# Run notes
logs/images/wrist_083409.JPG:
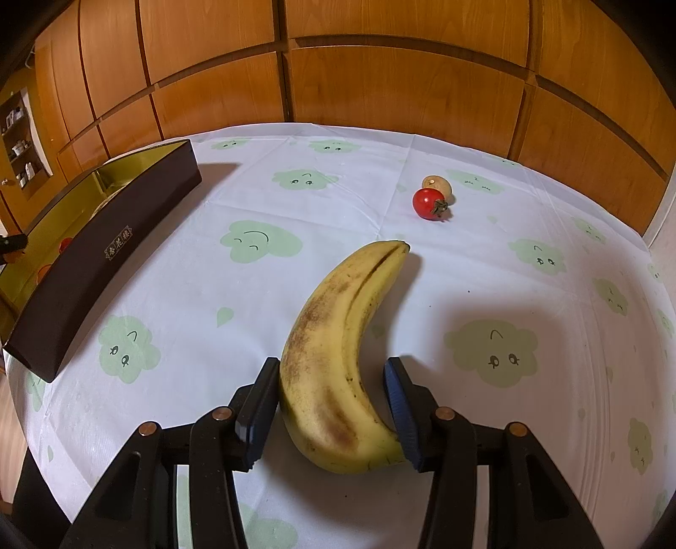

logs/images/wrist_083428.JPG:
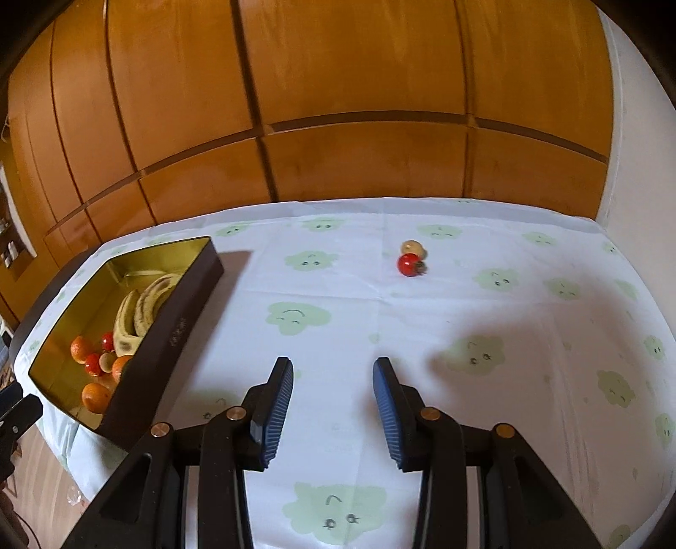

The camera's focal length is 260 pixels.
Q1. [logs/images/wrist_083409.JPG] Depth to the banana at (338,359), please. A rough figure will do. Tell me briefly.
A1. Looks like 4 in.

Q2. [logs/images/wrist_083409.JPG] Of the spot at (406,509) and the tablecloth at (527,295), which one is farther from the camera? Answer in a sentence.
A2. The tablecloth at (527,295) is further away.

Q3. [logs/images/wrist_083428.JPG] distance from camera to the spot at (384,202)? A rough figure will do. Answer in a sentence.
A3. The camera is 17 in from the spot at (384,202).

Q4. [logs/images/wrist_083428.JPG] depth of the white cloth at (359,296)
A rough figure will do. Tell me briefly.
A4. 11 in from the camera.

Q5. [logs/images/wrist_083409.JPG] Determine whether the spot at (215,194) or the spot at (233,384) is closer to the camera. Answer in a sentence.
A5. The spot at (233,384) sits closer.

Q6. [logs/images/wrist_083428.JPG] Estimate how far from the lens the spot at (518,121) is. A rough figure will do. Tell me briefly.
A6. Maybe 12 in.

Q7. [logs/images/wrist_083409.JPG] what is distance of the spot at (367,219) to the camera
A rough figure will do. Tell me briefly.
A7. 8 in.

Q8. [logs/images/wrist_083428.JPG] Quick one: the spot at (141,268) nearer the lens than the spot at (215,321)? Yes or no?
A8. no

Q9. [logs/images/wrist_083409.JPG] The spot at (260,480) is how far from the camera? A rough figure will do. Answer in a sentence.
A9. The camera is 4 in from the spot at (260,480).

